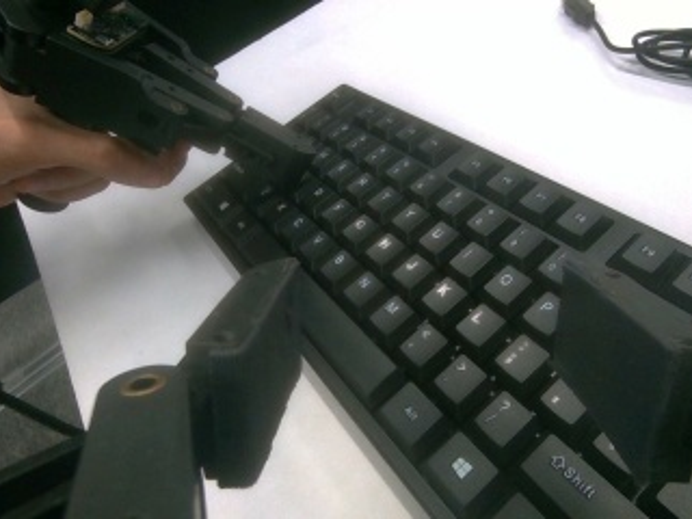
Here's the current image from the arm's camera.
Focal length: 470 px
Depth order question: does the surface at x=94, y=130 come after the Shift key @ x=569, y=474 going away from the camera? Reply YES or NO.
YES
Is the surface at x=288, y=277 farther from the camera than the surface at x=591, y=496, or is it the other way around?
the surface at x=591, y=496
Tell me which of the surface at x=481, y=132 and the surface at x=524, y=453 sits nearer to the lens.
the surface at x=524, y=453
In this picture, how far from the camera is the surface at x=396, y=347 in cm?
17.4 centimetres
